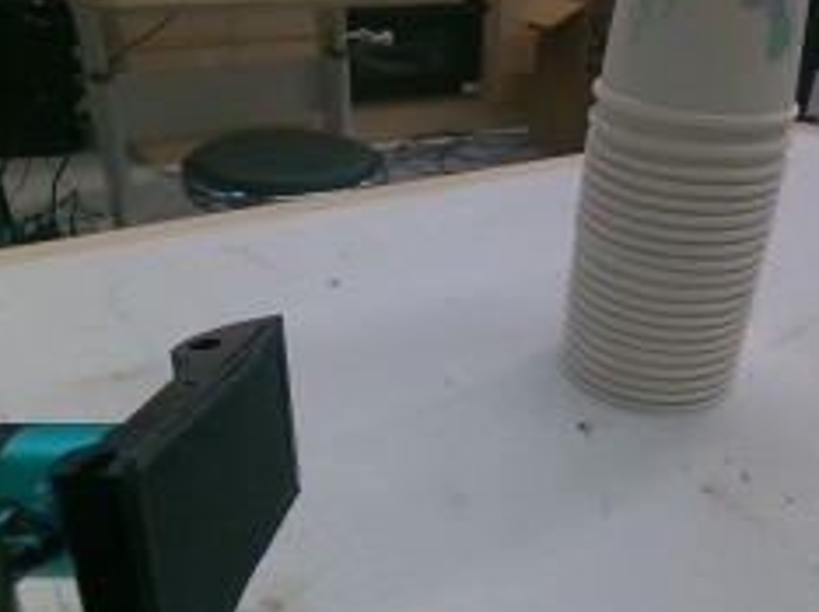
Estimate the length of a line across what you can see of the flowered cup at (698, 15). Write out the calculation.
True span ≈ 5.8 cm
Edges: (618, 5), (802, 29)
Apparent span = √((802 - 618)² + (29 - 5)²) = 186 px
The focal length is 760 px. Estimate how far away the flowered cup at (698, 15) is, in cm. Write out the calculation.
Depth = focal length · true span / apparent span = 760 · 5.8 / 186 = 23.7 cm
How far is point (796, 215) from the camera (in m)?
0.50
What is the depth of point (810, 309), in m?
0.38
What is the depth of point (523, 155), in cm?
271.0
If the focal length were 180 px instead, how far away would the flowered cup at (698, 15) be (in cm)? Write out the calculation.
Depth = focal length · true span / apparent span = 180 · 5.8 / 186 = 5.6 cm
